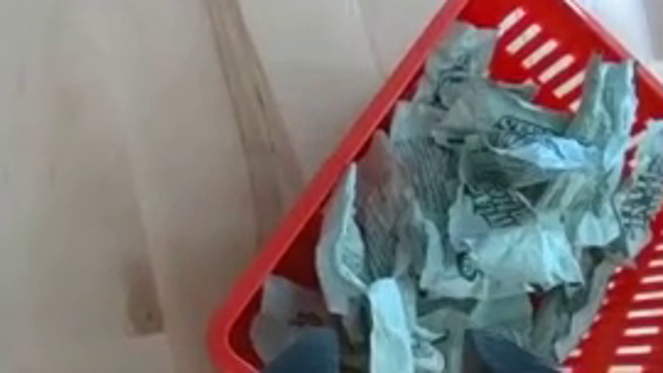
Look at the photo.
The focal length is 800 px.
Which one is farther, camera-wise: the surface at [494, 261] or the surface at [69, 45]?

the surface at [69, 45]

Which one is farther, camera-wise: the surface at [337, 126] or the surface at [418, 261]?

the surface at [337, 126]

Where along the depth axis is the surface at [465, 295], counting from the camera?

approximately 8.1 inches

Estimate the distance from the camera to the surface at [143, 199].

approximately 8.8 inches

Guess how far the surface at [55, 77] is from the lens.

approximately 8.9 inches

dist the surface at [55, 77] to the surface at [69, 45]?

approximately 0.4 inches

